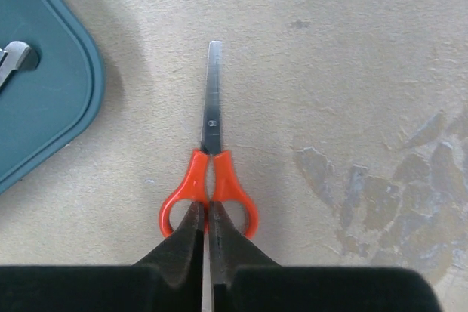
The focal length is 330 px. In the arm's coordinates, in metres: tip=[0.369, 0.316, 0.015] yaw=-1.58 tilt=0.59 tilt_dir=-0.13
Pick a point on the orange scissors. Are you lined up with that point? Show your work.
Orange scissors: at (191, 189)
Going straight down, the gripper lands at: (205, 203)
Error right in the image ≈ -0.007 m
Error up in the image ≈ 0.008 m
Image right, in the arm's axes = (cos(yaw), sin(yaw)) = (cos(-1.58), sin(-1.58)) = (-0.009, -1.000)
Image up, in the arm's axes = (-sin(yaw), cos(yaw)) = (1.000, -0.009)
Move = error right × image right + error up × image up = -0.007 × (-0.009, -1.000) + 0.008 × (1.000, -0.009) = (0.008, 0.007) m
Target = tip + move = (0.369, 0.316) + (0.008, 0.007) = (0.377, 0.323) m
Distance to move = √(0.008² + 0.007²) = 0.011 m
Lined up (within 0.02 m)? 0.011 < 0.02, so yes
